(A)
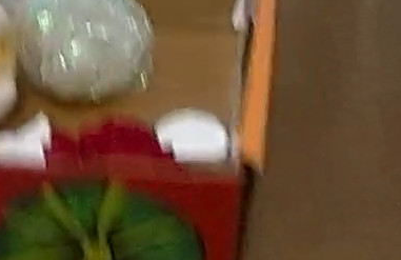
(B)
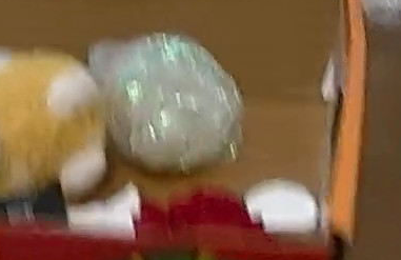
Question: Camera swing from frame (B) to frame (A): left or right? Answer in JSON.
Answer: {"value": "right"}

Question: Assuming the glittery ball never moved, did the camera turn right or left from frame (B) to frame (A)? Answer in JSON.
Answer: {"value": "right"}

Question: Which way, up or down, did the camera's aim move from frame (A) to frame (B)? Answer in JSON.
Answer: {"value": "up"}

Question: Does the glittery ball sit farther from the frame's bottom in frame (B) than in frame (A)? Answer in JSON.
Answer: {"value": "no"}

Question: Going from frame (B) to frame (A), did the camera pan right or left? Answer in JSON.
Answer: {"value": "right"}

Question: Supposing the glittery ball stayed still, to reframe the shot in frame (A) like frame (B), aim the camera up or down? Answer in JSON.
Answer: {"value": "up"}

